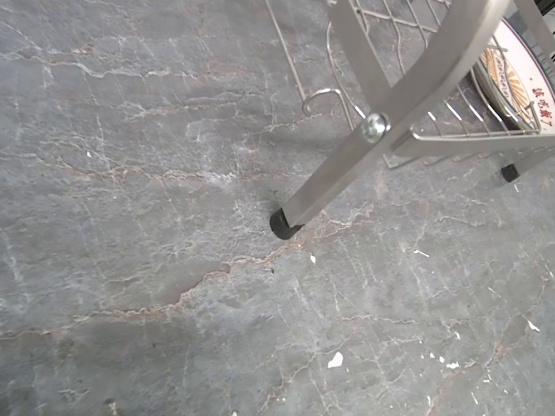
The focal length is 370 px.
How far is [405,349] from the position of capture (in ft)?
0.73

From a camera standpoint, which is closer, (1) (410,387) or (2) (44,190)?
(2) (44,190)

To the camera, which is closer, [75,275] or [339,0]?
[75,275]

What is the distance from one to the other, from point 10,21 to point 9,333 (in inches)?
5.26

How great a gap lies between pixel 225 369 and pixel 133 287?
0.05 metres

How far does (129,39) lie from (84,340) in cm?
15.1

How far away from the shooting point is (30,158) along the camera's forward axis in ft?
0.51

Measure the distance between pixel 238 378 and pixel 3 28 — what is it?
7.10 inches

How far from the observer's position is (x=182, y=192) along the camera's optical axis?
187 millimetres

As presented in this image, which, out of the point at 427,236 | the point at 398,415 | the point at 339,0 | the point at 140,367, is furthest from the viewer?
the point at 427,236

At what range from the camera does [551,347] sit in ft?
1.03

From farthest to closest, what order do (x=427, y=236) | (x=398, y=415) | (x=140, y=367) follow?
1. (x=427, y=236)
2. (x=398, y=415)
3. (x=140, y=367)

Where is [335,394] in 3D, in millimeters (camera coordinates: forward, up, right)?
(183, -90, 30)

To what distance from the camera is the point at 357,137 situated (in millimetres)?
155

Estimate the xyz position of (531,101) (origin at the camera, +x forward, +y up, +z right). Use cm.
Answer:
(52.5, 12.8, 33.5)

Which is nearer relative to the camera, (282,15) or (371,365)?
(371,365)

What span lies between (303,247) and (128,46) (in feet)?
0.45

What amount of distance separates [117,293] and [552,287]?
0.39m

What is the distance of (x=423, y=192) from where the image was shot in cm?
30.6

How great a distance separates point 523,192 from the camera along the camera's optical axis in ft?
1.35

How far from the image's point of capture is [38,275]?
13.7 cm

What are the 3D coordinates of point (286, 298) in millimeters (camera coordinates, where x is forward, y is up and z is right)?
(192, -45, 5)

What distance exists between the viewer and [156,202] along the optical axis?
0.18 metres
